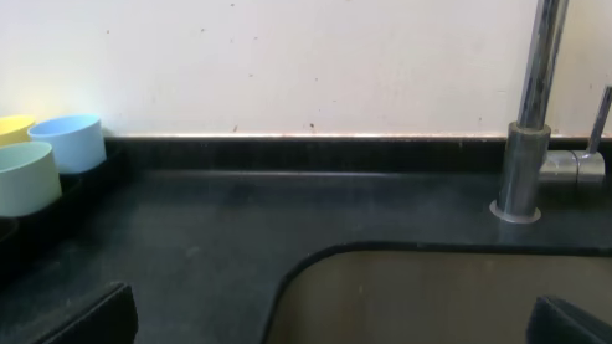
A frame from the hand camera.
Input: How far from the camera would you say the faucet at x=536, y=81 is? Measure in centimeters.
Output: 33.7 centimeters
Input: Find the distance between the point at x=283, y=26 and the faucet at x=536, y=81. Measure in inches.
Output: 10.5 inches
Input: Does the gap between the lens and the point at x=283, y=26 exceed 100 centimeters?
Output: no
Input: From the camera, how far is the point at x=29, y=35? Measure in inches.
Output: 20.2 inches
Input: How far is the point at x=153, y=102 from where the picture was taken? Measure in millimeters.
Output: 527 millimeters
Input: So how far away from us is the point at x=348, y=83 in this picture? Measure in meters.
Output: 0.471 meters
